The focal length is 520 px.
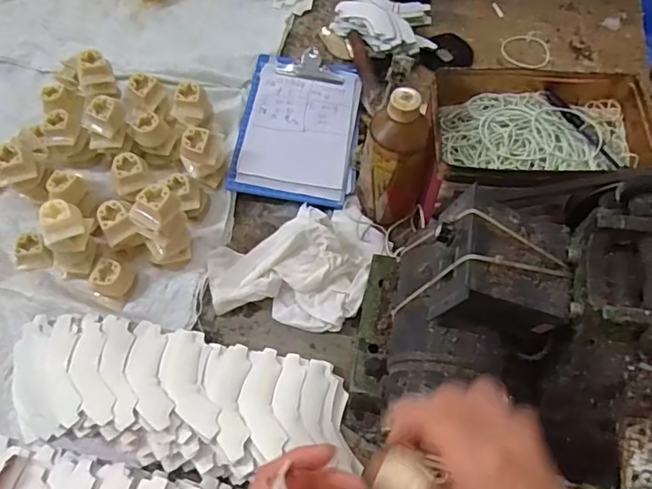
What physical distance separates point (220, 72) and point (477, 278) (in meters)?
0.52

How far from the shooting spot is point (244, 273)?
1.964 ft

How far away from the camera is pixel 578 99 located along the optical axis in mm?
609

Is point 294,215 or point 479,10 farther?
point 479,10

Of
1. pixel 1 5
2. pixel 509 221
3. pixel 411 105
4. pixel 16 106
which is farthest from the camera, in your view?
pixel 1 5

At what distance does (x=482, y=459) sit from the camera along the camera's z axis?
23.0cm

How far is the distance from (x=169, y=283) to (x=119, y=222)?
0.09m

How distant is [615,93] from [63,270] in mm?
667

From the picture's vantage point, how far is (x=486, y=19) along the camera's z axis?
0.84m

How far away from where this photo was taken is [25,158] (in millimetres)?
612

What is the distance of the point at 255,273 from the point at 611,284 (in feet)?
1.18

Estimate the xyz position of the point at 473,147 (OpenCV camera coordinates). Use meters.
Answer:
(0.162, -0.106, 0.574)

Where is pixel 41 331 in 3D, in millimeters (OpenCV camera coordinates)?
(-313, 95, 576)

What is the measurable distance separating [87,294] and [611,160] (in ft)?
1.98

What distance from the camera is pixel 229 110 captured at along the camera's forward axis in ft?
2.44

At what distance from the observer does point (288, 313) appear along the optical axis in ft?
1.94

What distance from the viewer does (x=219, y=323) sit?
595mm

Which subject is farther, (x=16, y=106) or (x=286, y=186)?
(x=16, y=106)

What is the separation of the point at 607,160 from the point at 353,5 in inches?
17.90

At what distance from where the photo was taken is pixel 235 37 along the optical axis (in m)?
0.83

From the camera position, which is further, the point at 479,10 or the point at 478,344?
the point at 479,10

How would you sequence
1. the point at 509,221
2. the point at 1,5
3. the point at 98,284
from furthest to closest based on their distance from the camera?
the point at 1,5, the point at 98,284, the point at 509,221

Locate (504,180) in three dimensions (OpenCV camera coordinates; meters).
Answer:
(0.178, -0.064, 0.524)
